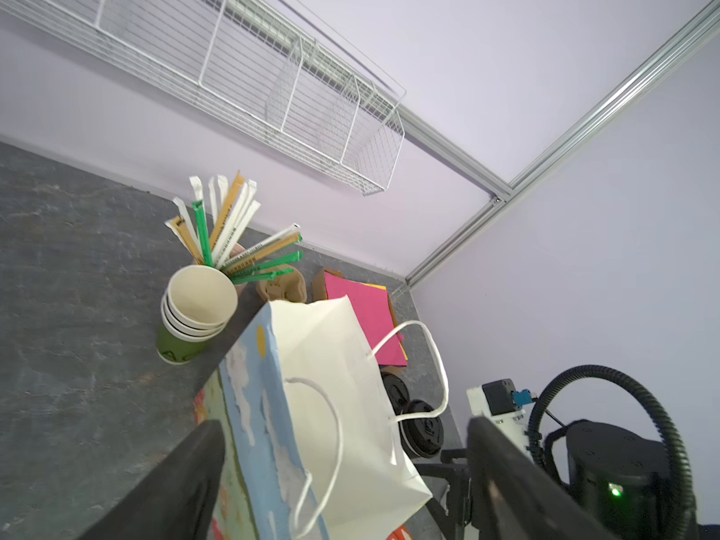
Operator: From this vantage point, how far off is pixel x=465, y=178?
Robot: Maybe 32.6 in.
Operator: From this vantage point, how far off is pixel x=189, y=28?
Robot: Maybe 18.1 in.
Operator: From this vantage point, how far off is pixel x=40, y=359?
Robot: Maybe 14.1 in.
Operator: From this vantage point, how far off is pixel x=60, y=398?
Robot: Maybe 13.8 in.
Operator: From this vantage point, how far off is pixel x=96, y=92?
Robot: Maybe 19.2 in.
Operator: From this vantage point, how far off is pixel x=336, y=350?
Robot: Maybe 14.4 in.
